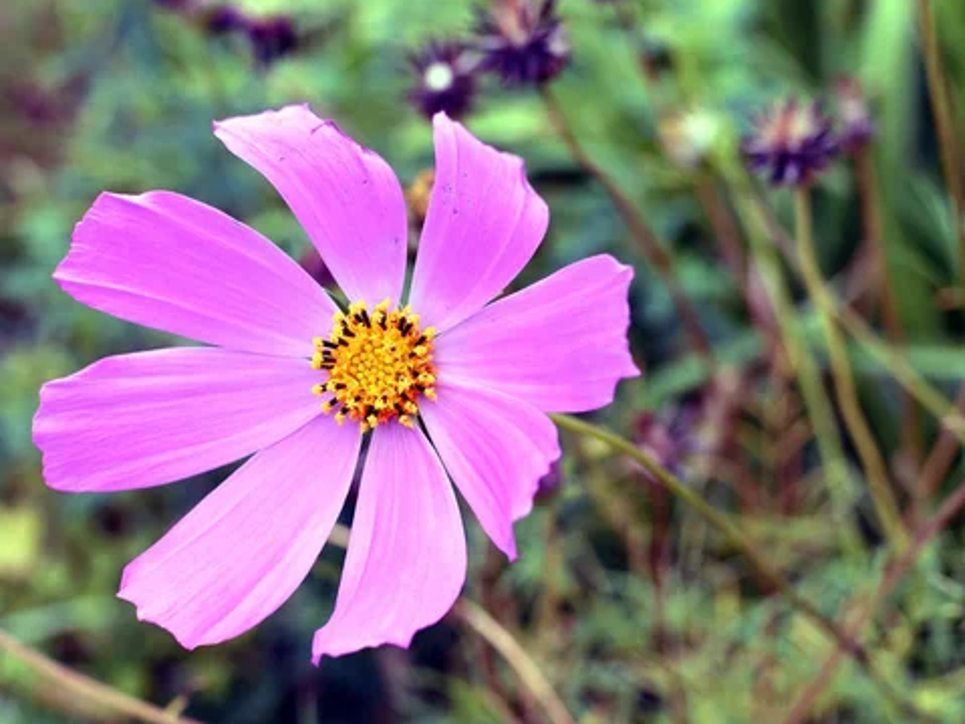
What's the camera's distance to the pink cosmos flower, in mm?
222 mm

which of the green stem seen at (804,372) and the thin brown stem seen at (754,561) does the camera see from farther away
the green stem

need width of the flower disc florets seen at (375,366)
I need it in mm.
15 mm

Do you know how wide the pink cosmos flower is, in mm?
71 mm

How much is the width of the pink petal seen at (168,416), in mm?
16 mm

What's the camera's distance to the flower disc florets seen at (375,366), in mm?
220 mm

